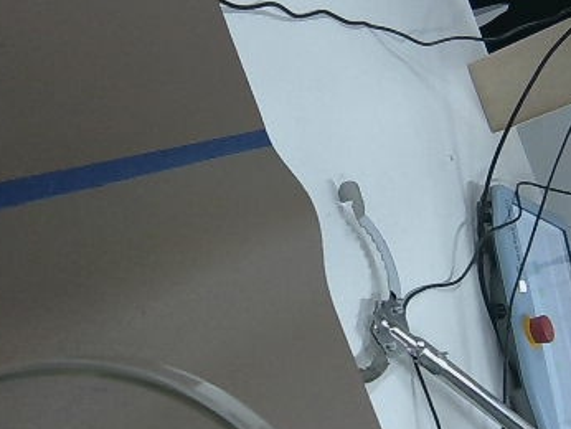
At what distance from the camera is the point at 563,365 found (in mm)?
843

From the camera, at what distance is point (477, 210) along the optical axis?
86.8cm

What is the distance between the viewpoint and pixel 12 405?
0.775 feet

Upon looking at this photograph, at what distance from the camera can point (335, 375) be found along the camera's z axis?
1.334 ft

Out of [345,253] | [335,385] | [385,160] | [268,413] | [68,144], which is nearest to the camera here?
[68,144]

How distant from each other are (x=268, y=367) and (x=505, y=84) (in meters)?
0.69

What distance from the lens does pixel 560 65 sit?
905 mm

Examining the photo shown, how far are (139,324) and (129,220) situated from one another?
0.148ft

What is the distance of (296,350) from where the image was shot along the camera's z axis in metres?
0.39

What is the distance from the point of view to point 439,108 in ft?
2.87

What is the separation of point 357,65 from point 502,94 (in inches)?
11.14

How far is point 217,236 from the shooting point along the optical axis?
36.7cm

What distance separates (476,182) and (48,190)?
2.189ft

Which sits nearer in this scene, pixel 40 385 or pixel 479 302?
pixel 40 385

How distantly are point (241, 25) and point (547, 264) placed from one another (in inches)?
19.19

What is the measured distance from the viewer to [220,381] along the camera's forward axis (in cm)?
34.1

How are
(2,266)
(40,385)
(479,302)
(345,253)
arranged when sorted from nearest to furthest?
(40,385)
(2,266)
(345,253)
(479,302)

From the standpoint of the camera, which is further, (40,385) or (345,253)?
(345,253)

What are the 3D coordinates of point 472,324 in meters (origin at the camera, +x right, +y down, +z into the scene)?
(0.192, 0.112, 0.781)

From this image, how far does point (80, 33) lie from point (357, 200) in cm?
35.4

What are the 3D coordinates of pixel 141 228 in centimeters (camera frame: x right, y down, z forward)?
(-6.2, 0.6, 33.2)

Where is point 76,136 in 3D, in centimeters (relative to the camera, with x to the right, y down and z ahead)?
(-8.7, -3.3, 32.1)

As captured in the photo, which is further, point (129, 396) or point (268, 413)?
point (268, 413)
